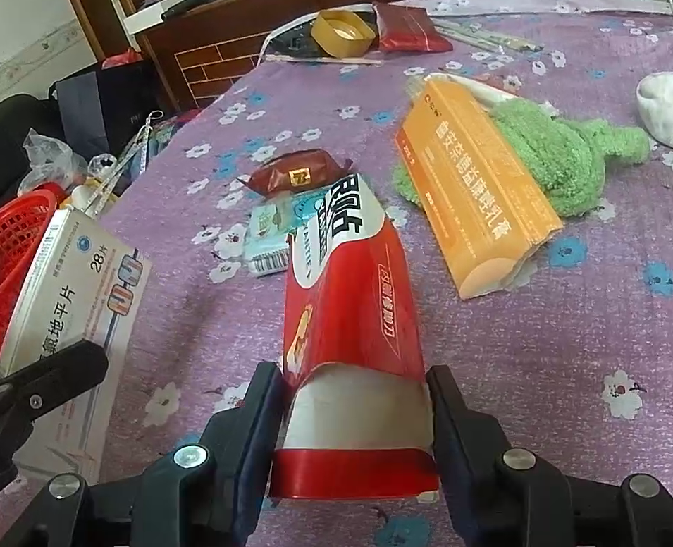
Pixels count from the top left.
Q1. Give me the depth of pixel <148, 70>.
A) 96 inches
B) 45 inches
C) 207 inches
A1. B

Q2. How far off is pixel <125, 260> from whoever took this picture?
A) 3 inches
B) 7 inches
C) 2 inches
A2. B

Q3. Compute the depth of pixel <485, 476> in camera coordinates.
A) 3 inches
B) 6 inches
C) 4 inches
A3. A

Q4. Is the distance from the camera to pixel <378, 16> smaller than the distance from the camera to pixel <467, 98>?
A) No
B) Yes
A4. A

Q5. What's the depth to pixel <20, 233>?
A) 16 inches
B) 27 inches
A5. A

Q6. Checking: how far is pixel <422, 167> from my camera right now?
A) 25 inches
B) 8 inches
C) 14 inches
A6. B

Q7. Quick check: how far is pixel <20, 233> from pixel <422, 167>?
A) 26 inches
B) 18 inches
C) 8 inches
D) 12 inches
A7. B

